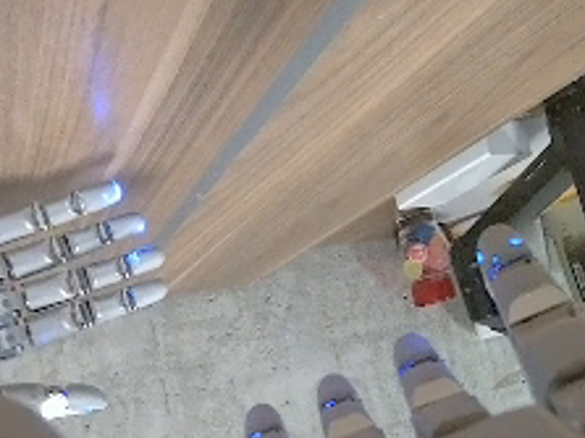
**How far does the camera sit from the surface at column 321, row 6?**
30.6cm

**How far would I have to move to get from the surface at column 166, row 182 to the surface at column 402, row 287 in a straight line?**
74.2cm

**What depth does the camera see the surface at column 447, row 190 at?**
70.2cm

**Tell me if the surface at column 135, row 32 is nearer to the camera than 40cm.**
yes

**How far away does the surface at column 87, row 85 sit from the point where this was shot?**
30.8cm

